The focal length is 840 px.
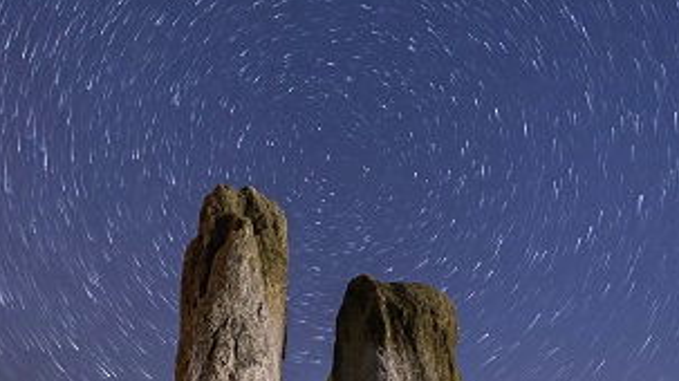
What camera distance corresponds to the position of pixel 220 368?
17656 millimetres

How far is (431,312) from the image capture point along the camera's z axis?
22913 mm

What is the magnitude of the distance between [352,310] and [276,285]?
3.18 meters

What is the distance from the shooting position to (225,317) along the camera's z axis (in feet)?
60.8

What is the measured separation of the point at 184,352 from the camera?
18.5 metres

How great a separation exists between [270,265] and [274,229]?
1036mm

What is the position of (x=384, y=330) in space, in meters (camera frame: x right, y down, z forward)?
(1.18, 3.75, 22.00)

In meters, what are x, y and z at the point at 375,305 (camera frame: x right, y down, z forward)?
(0.96, 3.16, 22.45)

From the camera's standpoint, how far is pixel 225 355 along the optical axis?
17897 mm

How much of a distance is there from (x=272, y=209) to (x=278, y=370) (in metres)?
4.18

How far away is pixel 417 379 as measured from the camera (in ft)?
70.6

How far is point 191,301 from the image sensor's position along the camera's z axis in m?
19.5

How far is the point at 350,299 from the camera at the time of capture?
2310 centimetres

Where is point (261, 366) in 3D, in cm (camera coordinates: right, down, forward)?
(-170, 388, 1818)

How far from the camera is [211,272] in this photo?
1950cm
